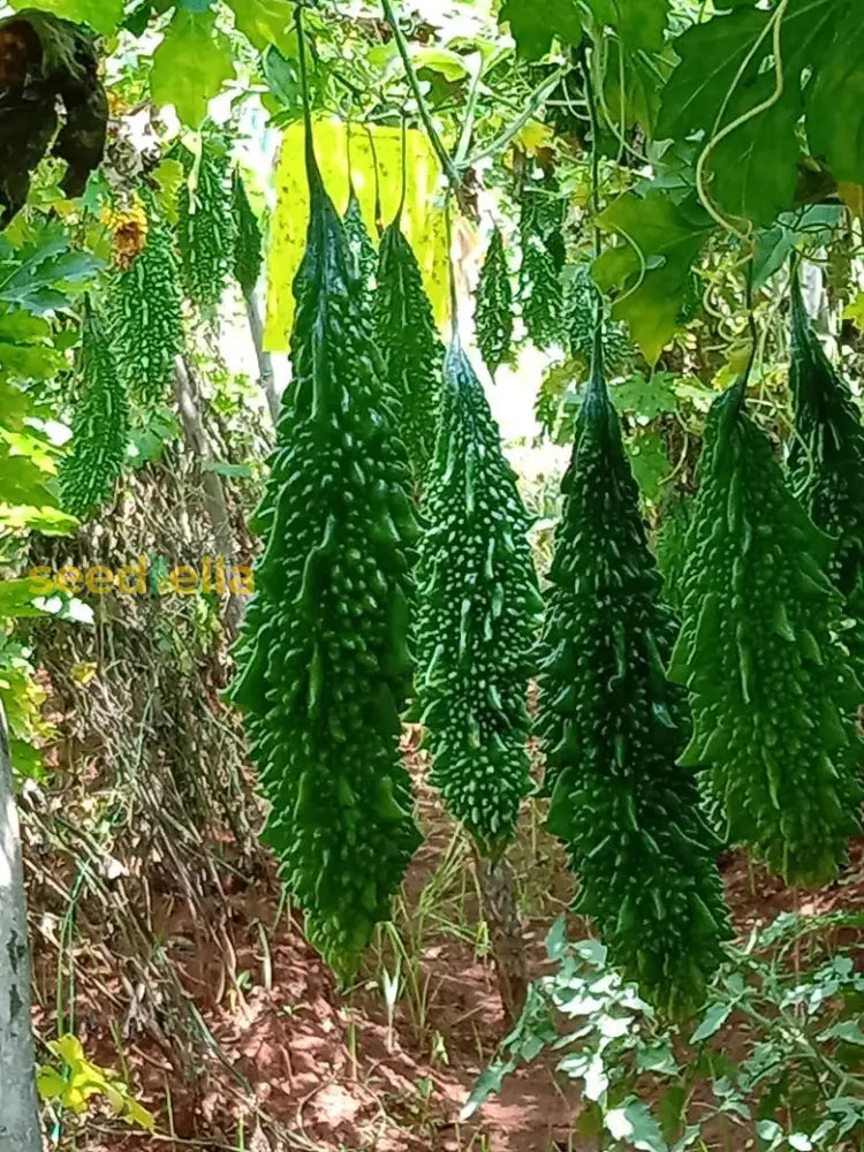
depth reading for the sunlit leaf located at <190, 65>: 968 millimetres
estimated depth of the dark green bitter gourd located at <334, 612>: 624 millimetres
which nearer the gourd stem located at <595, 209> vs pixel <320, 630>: pixel <320, 630>
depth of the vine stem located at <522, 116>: 827 millimetres
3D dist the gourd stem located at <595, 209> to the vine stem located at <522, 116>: 112 millimetres
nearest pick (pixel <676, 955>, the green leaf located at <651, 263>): pixel <676, 955>
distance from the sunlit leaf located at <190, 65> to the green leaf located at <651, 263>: 293 millimetres
